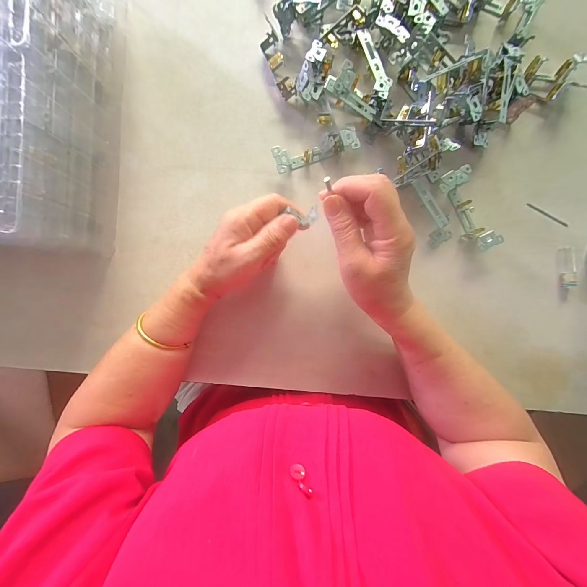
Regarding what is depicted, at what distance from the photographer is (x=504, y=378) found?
0.358 m

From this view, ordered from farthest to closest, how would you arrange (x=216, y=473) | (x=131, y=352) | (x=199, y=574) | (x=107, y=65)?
(x=107, y=65) → (x=131, y=352) → (x=216, y=473) → (x=199, y=574)

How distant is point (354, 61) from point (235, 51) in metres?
0.156

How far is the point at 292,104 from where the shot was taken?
0.339m

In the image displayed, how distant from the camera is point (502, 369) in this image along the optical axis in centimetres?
35.6

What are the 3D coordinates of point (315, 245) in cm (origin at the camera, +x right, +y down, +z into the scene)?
(2.8, -6.2, 33.7)

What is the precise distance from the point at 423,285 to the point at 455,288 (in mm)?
40

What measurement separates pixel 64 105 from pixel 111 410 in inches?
12.86

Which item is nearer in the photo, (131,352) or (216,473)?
(216,473)

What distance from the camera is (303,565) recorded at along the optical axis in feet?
0.499

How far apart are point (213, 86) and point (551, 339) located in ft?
1.827

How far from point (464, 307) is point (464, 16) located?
36.4 cm

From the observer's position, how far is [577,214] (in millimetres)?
346

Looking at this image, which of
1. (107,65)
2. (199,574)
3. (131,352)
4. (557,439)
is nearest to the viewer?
(199,574)

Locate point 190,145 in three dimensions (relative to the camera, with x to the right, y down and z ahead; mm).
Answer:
(-135, -195, 342)

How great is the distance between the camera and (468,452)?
275 mm

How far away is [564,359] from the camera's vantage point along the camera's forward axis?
1.149 ft

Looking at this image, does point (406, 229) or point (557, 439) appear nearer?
point (406, 229)

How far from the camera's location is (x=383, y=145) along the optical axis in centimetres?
34.1

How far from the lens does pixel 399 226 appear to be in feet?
0.708

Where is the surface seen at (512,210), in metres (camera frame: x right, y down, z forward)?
(0.287, -0.109, 0.341)

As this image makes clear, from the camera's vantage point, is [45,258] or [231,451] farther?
[45,258]

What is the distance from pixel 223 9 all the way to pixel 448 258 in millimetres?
439
